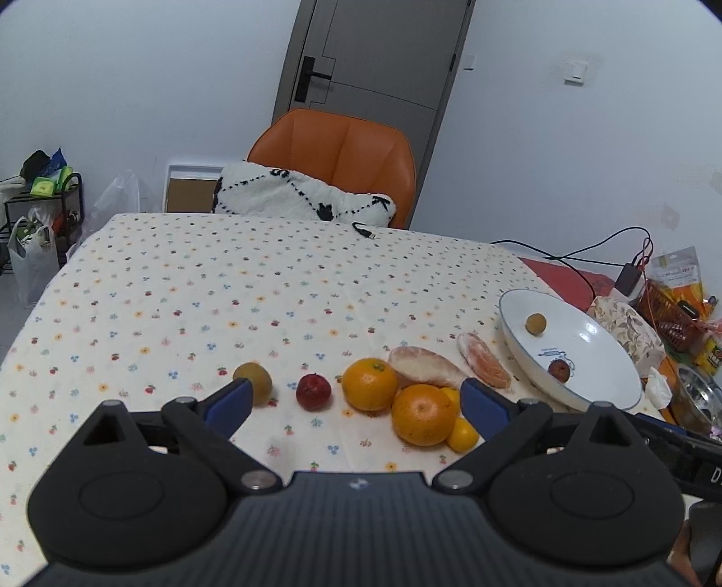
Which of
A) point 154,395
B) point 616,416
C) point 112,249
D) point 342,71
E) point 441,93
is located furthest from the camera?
point 441,93

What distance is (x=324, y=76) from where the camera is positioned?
1.32 metres

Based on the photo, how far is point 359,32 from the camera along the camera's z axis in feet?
4.02

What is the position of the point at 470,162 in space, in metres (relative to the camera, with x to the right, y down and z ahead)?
(0.531, -0.653, 1.418)

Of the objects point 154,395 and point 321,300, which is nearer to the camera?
point 154,395

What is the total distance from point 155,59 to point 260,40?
505 mm

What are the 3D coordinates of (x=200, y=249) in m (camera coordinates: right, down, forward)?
(-0.183, -0.060, 0.358)

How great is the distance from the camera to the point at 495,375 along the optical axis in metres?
0.28

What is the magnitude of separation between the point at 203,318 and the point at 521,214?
3.984ft

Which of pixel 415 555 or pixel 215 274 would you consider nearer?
pixel 415 555

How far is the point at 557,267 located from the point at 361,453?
25.95 inches

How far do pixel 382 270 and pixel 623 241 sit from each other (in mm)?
831

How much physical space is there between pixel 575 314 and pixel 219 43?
1.66 meters

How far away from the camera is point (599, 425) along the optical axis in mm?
75

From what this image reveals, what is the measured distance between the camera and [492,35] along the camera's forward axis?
1.14 metres

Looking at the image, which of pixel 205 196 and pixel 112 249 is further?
pixel 205 196

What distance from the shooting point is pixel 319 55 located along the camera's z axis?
1.26m

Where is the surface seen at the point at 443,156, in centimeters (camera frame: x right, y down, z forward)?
(45.4, -76.6, 161.7)

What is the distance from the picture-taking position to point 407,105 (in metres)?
1.52

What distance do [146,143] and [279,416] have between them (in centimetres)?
164.0

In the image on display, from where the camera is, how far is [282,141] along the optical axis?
83.8cm

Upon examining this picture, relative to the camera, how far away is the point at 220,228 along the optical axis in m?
0.42

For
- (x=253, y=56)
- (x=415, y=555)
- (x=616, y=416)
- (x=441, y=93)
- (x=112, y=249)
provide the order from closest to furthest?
(x=415, y=555)
(x=616, y=416)
(x=112, y=249)
(x=253, y=56)
(x=441, y=93)
